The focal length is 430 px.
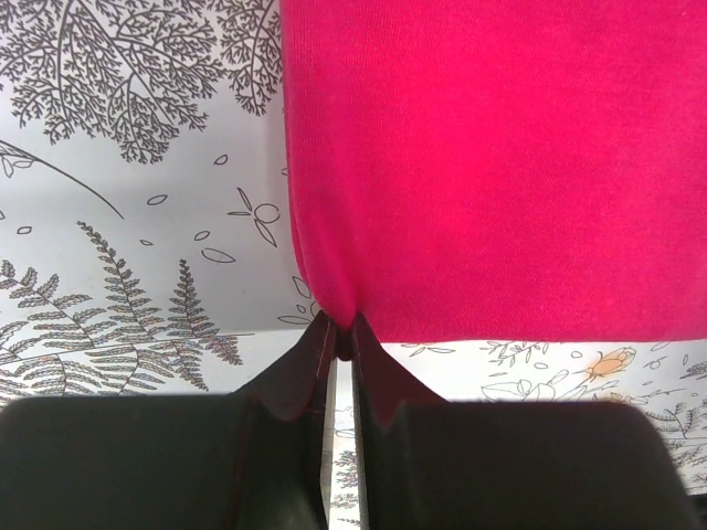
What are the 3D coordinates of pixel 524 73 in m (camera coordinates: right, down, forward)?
(0.044, -0.049, 0.106)

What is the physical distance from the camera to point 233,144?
0.361 feet

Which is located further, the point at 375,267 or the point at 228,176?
the point at 375,267

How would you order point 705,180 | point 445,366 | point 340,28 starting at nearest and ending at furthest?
point 340,28 < point 705,180 < point 445,366

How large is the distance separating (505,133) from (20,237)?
13.5 centimetres

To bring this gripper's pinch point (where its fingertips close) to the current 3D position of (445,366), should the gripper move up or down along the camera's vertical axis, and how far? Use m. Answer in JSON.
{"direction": "down", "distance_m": 0.021}

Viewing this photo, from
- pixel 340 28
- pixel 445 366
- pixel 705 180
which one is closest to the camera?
pixel 340 28

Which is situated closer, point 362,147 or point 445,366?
point 362,147

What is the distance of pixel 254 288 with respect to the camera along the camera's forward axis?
0.454ft

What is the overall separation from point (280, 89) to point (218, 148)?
0.02 metres

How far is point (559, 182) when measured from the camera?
0.410 ft

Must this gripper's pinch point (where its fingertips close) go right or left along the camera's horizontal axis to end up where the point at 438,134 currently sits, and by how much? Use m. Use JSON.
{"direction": "right", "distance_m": 0.026}

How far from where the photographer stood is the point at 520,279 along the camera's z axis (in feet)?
0.47

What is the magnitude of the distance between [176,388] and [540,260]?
0.14 meters

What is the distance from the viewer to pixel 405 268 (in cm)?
13.7

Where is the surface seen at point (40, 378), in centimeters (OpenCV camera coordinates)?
(-10.7, 3.8, 15.0)

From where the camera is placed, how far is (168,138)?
4.21 inches

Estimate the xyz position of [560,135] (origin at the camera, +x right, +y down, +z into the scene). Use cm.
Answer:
(5.8, -3.6, 11.6)

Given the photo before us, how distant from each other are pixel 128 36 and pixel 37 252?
67mm

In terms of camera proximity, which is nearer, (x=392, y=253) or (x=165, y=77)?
(x=165, y=77)

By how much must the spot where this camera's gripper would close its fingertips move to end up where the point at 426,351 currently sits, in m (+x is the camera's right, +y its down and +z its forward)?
(0.033, 0.014, 0.018)

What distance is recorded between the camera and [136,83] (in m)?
0.10

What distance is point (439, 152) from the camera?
4.59 inches

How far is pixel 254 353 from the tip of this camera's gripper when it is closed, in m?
0.03

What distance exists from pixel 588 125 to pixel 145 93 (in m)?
0.11

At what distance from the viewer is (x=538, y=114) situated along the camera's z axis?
0.369 ft
